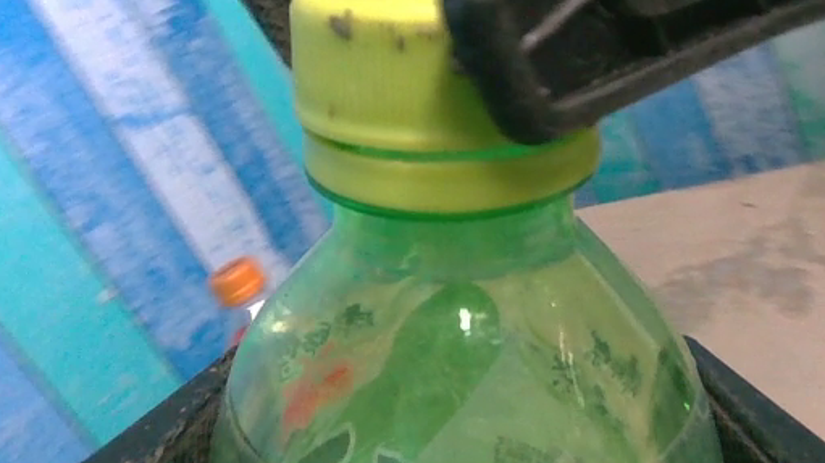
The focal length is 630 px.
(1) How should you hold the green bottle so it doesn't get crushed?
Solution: Grip it gently but firmly
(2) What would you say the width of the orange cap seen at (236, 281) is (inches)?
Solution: Around 1.1 inches
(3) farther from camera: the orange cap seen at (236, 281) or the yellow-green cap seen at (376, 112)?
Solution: The orange cap
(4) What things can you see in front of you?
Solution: Green bottle with a yellow-green cap, orange-capped bottle, blue striped surface
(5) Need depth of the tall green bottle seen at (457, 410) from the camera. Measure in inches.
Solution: Around 2.5 inches
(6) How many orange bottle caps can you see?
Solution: One
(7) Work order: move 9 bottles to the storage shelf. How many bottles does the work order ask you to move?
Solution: The work order asks for 9 bottles to be moved.
